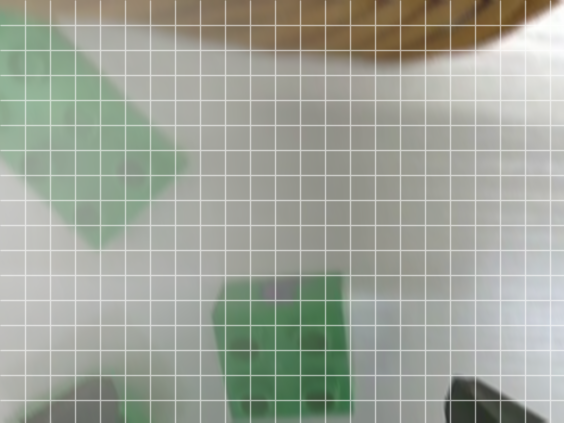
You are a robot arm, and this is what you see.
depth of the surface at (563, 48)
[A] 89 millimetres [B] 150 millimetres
B
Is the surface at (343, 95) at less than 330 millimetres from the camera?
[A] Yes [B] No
A
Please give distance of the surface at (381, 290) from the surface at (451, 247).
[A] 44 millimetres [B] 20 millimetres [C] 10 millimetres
B
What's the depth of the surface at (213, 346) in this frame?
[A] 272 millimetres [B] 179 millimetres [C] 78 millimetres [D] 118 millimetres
B
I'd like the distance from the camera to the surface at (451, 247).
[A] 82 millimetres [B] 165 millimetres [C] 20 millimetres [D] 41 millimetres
B
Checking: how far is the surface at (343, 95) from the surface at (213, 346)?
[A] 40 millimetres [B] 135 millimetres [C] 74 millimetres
C
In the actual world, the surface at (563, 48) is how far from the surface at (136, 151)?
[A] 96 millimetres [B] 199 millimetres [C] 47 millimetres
A
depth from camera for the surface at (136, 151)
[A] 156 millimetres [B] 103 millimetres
A
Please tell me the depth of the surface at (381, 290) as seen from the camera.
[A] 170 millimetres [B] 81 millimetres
A
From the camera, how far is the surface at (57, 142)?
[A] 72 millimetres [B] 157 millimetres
B
